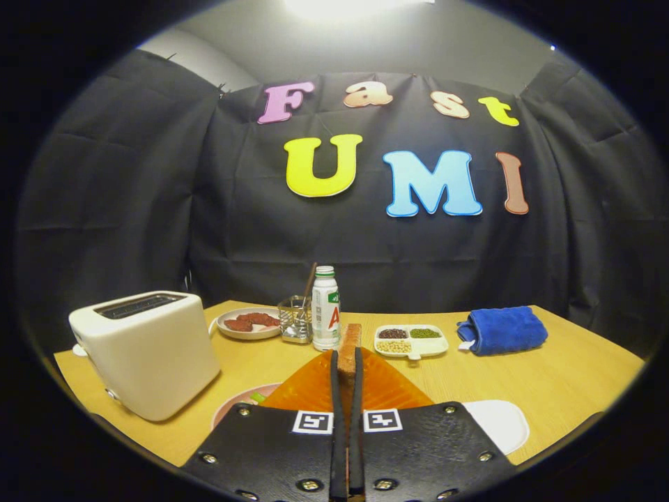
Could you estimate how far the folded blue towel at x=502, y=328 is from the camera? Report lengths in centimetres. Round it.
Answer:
34
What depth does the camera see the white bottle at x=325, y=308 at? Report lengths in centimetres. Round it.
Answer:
44
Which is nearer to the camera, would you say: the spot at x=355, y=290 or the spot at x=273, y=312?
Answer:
spot at x=273, y=312
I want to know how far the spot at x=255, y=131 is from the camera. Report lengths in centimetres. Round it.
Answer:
93
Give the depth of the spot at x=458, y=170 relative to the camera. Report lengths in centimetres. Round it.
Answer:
76
